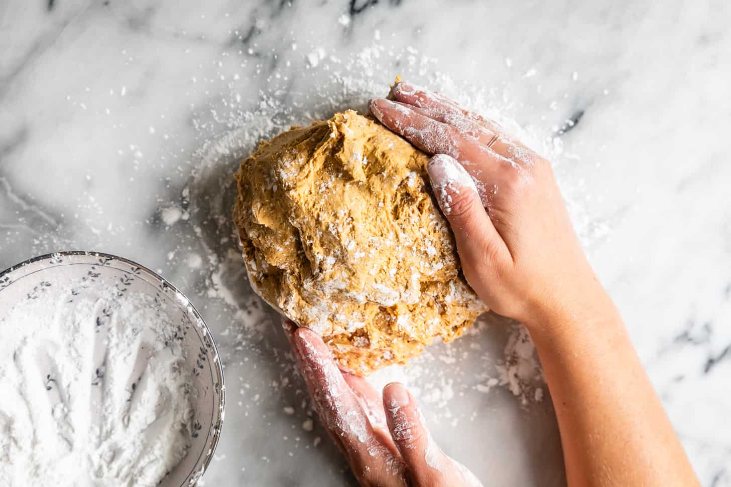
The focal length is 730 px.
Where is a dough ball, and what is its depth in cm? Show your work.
Pixel: (352, 241)
Edge pixels: (275, 136), (427, 342)
Apparent size = sqrt((427 - 275)**2 + (342 - 136)**2) = 256 px
True size ~ 15.5 cm
Distance from the camera = focal length * true size / apparent size = 730 * 15.5 / 256 = 44.2 cm
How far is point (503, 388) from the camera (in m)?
0.522
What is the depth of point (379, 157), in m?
0.434
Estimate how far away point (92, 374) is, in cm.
47.6
